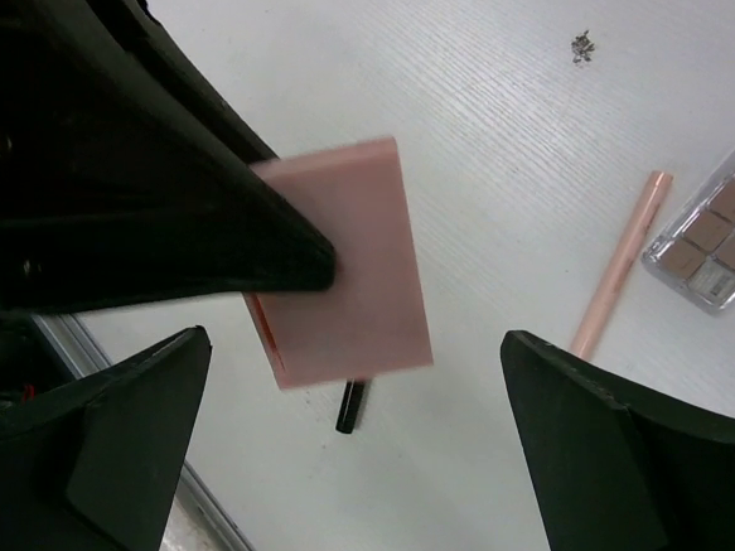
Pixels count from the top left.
The estimated depth of the spot at (343, 400) from the camera is 36.1 centimeters.
The estimated depth of the spot at (479, 279) from the camera is 34.1 centimeters.
The estimated depth of the spot at (522, 88) from the camera is 33.5 centimeters.
The estimated depth of the spot at (100, 24) from the camera is 9.7 centimeters.
The estimated depth of the spot at (691, 290) from the camera is 29.6 centimeters.
The estimated depth of the spot at (319, 507) from the camera is 37.4 centimeters.
The depth of the spot at (710, 11) is 30.1 centimeters.
distance from the spot at (319, 507) to the spot at (522, 88) is roughly 33.5 centimeters
